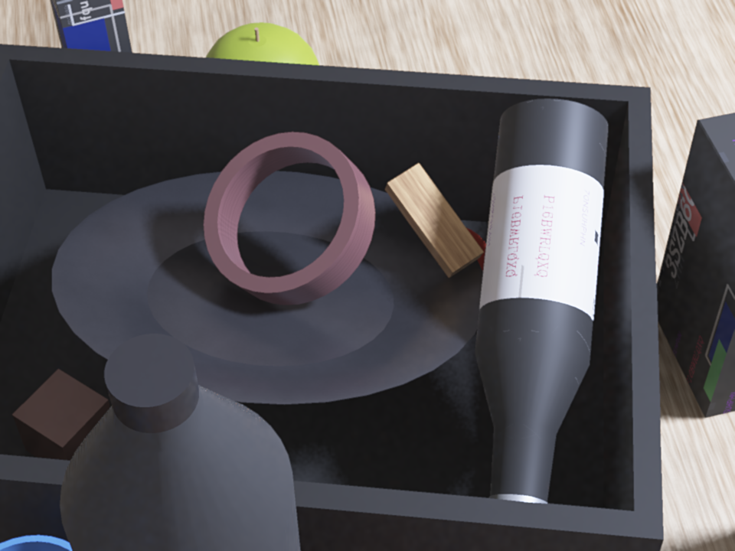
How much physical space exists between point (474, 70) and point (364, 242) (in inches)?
11.74

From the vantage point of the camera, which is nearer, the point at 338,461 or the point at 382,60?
the point at 338,461

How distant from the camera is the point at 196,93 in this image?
846 mm

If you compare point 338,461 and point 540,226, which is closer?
point 540,226

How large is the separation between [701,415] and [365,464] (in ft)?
0.662

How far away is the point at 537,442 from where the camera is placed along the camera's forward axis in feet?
2.279

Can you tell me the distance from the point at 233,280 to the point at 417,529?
0.601 ft

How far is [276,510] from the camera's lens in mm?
510

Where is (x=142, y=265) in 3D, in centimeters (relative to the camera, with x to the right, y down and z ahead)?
(-12.8, -0.5, 78.6)

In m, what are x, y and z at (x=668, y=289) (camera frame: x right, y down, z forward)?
(0.181, 0.009, 0.830)

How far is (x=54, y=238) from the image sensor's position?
904mm

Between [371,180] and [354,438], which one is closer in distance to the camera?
[354,438]

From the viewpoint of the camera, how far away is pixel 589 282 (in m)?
0.722

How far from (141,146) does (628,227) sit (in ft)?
1.052

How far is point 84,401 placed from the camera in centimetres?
77.8

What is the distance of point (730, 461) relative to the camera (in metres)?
0.797

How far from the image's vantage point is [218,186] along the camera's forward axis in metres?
0.775
